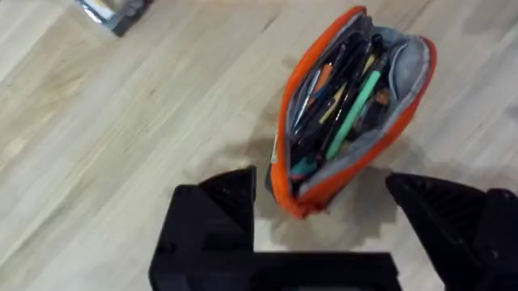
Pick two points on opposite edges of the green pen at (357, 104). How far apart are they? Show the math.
Physical size ≈ 12.9 cm
Endpoints: (327, 159), (386, 54)
Size in the image = √((386 - 327)² + (159 - 54)²) = 120 px
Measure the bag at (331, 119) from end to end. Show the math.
Physical size ≈ 21.4 cm
Endpoints: (273, 194), (400, 33)
Size in the image = √((400 - 273)² + (194 - 33)²) = 205 px
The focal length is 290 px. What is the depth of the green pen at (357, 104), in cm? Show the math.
Distance from the camera = focal length × physical size / size in the image = 290 × 12.9 / 120 = 31.2 cm
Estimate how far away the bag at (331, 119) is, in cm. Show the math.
Distance from the camera = focal length × physical size / size in the image = 290 × 21.4 / 205 = 30.3 cm
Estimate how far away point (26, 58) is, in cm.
39.6
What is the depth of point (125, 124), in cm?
38.0
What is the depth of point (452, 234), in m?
0.163
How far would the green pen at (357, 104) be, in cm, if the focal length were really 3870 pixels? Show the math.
Distance from the camera = focal length × physical size / size in the image = 3870 × 12.9 / 120 = 416.0 cm
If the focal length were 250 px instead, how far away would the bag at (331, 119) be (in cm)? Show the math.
Distance from the camera = focal length × physical size / size in the image = 250 × 21.4 / 205 = 26.1 cm
